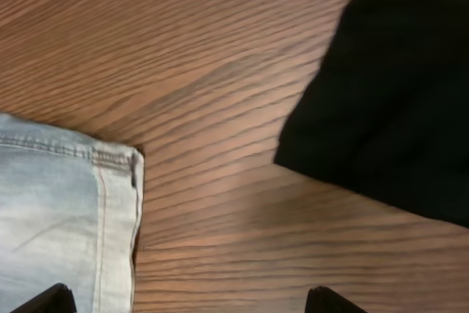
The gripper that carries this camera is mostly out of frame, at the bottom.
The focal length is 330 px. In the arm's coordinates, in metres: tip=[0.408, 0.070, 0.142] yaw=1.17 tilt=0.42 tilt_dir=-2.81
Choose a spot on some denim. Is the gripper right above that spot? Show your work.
Denim: at (4, 195)
Spot straight below the gripper: (249, 206)
Offset right in the picture: about -0.221 m
Offset up in the picture: about -0.004 m
Picture right, in the arm's axes = (cos(yaw), sin(yaw)) = (cos(1.17), sin(1.17)) = (0.390, 0.921)
Picture up, in the arm's axes = (-sin(yaw), cos(yaw)) = (-0.921, 0.390)
Move = offset right * picture right + offset up * picture up = -0.221 * (0.390, 0.921) + (-0.004) * (-0.921, 0.390) = (-0.083, -0.205) m
Target = tip + move = (0.408, 0.070) + (-0.083, -0.205) = (0.325, -0.135) m
Length of the move = sqrt((-0.083)^2 + (-0.205)^2) = 0.221 m
Lined up (within 0.02 m)? 0.221 >= 0.02, so no
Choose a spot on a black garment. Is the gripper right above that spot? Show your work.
Black garment: at (392, 134)
Spot straight below the gripper: (249, 206)
Offset right in the picture: about 0.085 m
Offset up in the picture: about 0.051 m
Picture right, in the arm's axes = (cos(yaw), sin(yaw)) = (cos(1.17), sin(1.17)) = (0.390, 0.921)
Picture up, in the arm's axes = (-sin(yaw), cos(yaw)) = (-0.921, 0.390)
Move = offset right * picture right + offset up * picture up = 0.085 * (0.390, 0.921) + 0.051 * (-0.921, 0.390) = (-0.014, 0.098) m
Target = tip + move = (0.408, 0.070) + (-0.014, 0.098) = (0.394, 0.168) m
Length of the move = sqrt((-0.014)^2 + 0.098^2) = 0.099 m
Lined up (within 0.02 m)? 0.099 >= 0.02, so no
